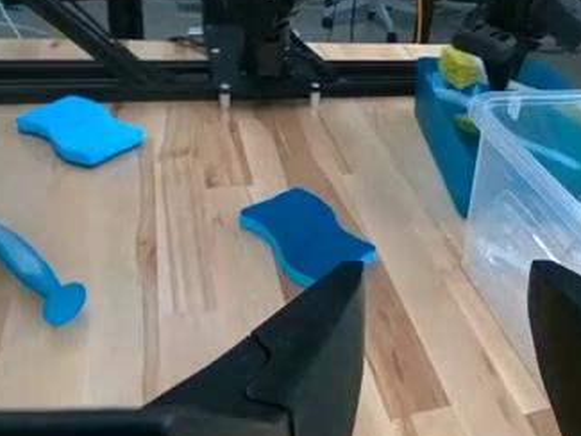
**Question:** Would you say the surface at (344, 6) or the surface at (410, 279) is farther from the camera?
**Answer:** surface at (344, 6)

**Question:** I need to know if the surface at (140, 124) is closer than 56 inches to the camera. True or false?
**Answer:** true

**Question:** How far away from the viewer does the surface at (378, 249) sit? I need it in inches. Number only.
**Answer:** 19.5

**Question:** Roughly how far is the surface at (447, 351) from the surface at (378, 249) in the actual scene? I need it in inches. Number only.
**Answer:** 4.6

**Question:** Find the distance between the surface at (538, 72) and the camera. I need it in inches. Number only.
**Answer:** 27.5

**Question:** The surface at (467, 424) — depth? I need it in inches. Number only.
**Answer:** 14.4

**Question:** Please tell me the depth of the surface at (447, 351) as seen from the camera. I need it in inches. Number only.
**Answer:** 16.2

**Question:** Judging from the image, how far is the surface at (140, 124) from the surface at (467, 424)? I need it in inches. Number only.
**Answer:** 17.8

